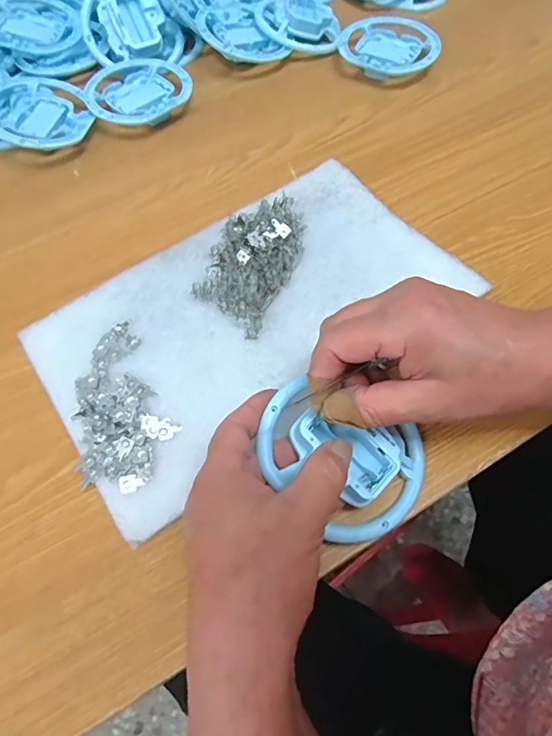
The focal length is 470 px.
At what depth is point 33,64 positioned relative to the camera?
0.516m

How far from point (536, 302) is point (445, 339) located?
18.3 centimetres

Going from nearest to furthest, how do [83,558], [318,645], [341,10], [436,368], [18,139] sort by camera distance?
[436,368] < [83,558] < [318,645] < [18,139] < [341,10]

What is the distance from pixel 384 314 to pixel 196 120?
1.220ft

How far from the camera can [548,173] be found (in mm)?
439

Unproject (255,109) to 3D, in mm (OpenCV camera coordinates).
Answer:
(-21, -272, 500)

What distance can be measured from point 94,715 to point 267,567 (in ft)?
0.465

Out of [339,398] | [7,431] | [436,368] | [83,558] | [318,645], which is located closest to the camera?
[436,368]

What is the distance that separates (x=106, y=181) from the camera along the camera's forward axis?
0.448 meters

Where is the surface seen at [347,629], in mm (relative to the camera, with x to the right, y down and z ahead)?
(60, 219, 397)

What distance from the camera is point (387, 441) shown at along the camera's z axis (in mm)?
281

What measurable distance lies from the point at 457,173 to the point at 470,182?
0.015 meters

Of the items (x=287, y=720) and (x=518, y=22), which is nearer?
(x=287, y=720)

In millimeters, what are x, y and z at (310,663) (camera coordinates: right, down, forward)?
(27, 229, 367)

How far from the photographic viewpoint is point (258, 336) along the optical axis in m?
0.343

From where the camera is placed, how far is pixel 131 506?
0.288 metres

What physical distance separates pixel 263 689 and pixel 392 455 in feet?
0.460

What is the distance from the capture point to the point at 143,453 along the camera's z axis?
0.301m

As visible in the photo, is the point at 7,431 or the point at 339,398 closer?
the point at 339,398

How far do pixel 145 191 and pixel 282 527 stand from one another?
13.78 inches

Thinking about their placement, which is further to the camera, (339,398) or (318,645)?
(318,645)

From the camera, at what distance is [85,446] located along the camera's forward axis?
12.04 inches

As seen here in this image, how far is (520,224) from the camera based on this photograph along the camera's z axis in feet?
1.340
